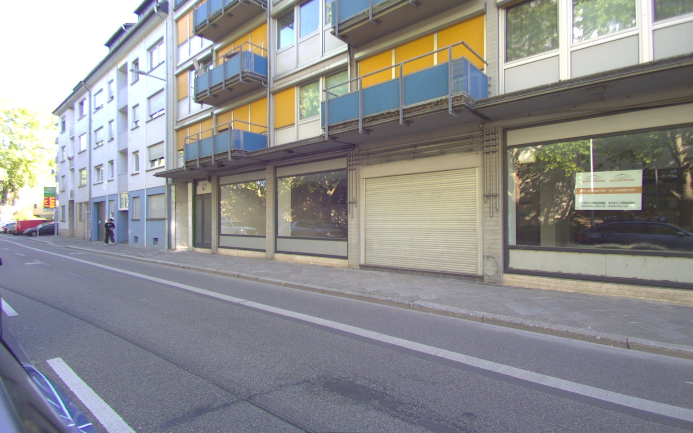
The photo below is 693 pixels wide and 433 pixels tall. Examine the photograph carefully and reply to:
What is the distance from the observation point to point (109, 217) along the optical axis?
25985 millimetres

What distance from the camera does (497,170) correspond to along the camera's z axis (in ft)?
25.7

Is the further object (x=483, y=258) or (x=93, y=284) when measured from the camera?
(x=93, y=284)

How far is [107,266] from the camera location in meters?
13.3

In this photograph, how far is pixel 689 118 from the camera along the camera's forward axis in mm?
5904

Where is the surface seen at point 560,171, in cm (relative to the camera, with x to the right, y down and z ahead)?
(711, -136, 1166)

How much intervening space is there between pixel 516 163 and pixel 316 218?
521 inches

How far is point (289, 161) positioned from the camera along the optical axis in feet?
40.8

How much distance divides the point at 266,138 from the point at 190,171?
4532 mm

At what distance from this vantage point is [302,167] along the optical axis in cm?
1216

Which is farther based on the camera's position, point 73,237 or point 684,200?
point 73,237

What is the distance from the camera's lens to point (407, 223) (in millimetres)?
9470

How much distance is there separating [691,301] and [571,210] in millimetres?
8433

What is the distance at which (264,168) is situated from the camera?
44.3 feet

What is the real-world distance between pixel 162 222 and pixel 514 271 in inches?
699

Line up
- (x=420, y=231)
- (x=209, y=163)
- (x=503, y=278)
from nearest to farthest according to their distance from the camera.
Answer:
1. (x=503, y=278)
2. (x=420, y=231)
3. (x=209, y=163)

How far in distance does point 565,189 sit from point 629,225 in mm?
6691

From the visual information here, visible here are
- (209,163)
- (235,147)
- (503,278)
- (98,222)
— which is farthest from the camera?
(98,222)

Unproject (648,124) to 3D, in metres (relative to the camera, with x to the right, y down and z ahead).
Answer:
(5.34, -1.54, 6.26)

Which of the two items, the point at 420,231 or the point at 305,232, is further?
the point at 305,232

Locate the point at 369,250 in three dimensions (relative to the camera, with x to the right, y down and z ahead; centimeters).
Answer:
(81, 99, 1027)

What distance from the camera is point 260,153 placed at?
1194 centimetres

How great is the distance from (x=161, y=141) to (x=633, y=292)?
67.6ft
